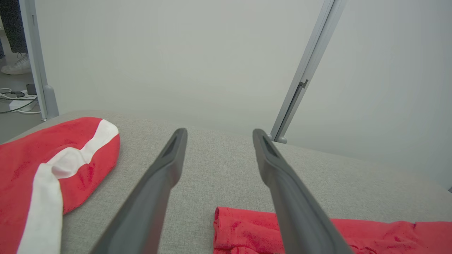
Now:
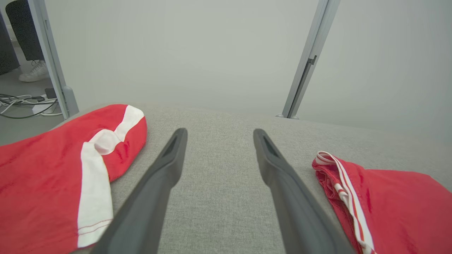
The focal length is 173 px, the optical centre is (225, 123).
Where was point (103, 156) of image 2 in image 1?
[62, 180]
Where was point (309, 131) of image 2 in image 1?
[296, 159]
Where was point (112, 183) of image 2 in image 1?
[66, 215]
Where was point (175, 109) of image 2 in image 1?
[157, 124]
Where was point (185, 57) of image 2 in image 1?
[176, 68]
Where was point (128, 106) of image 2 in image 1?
[103, 120]
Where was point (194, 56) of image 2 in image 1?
[186, 69]
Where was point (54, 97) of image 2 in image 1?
[35, 94]
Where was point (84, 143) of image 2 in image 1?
[41, 164]
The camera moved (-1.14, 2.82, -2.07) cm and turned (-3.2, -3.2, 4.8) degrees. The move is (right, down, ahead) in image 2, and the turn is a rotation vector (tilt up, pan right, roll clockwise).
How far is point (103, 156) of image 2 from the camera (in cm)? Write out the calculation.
Match in image 1: (62, 180)
Lens distortion: too large to triangulate
Depth by eye: about 24.2 cm
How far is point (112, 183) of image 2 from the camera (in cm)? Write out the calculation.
Match in image 1: (66, 215)
Lens distortion: too large to triangulate
Depth by eye: about 22.2 cm
